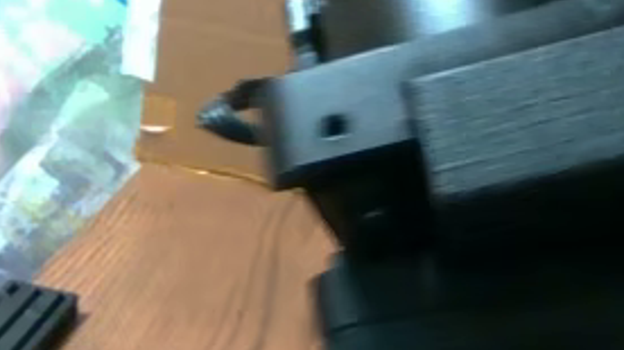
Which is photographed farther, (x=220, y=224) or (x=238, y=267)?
(x=220, y=224)

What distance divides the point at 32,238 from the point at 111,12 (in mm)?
338

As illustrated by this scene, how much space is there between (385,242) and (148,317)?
0.556 metres

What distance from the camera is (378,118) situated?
84 millimetres

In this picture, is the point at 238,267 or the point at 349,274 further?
the point at 238,267

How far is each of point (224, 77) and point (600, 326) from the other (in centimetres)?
83.7

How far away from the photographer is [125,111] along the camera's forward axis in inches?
36.94

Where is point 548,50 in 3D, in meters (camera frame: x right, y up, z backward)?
(0.026, 0.014, -0.082)

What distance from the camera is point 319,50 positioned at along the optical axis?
0.439 feet

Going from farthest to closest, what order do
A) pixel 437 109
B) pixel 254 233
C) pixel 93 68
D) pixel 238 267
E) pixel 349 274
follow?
pixel 93 68 → pixel 254 233 → pixel 238 267 → pixel 349 274 → pixel 437 109

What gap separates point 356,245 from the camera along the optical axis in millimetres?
98

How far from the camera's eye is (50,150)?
967mm

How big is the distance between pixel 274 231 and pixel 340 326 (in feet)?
2.345

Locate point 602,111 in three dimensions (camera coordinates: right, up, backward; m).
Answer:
(0.031, 0.007, -0.078)

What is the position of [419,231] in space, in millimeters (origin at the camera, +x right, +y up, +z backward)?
(14, -8, -97)

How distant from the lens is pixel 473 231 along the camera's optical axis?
0.281 ft

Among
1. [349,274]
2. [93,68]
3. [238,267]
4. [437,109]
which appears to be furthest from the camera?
[93,68]

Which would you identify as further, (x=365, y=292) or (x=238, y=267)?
(x=238, y=267)

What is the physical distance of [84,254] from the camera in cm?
70.0

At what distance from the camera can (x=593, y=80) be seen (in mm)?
80

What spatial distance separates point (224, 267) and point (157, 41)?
12.78 inches

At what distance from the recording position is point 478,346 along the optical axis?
0.308 ft
